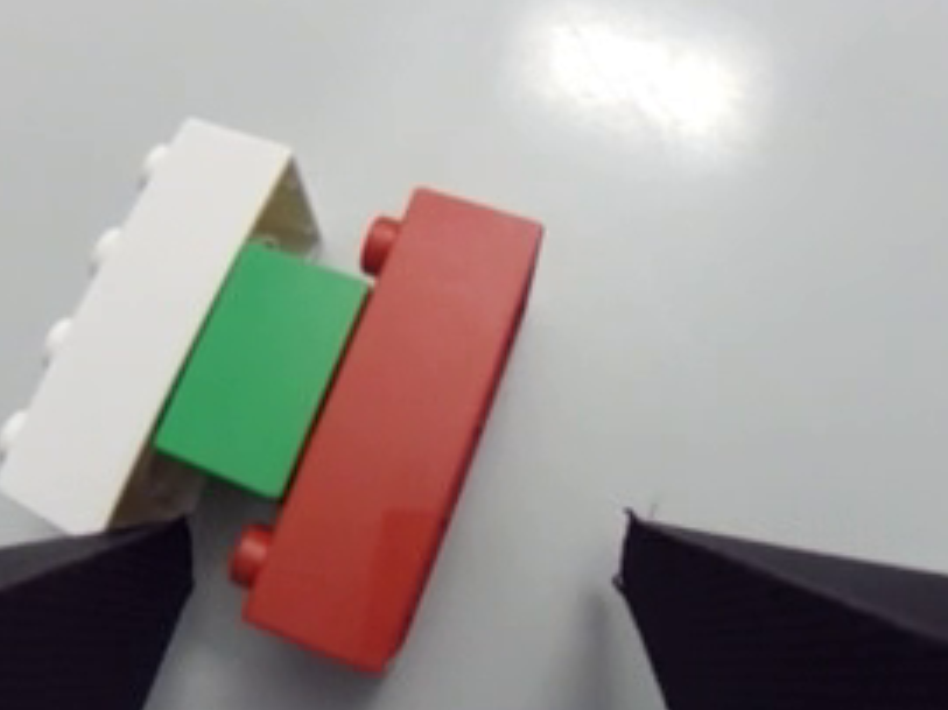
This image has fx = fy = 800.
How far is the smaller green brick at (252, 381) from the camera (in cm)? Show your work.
Physical size ≈ 3.0 cm
Endpoints: (215, 472), (303, 262)
Size in pixels = √((303 − 215)² + (472 − 262)²) = 228 px
Depth = focal length × physical size ÷ size in pixels = 800 × 3.0 ÷ 228 = 10.5 cm
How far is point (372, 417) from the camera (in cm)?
10.0
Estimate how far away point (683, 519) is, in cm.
12.4
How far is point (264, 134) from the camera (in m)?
0.15
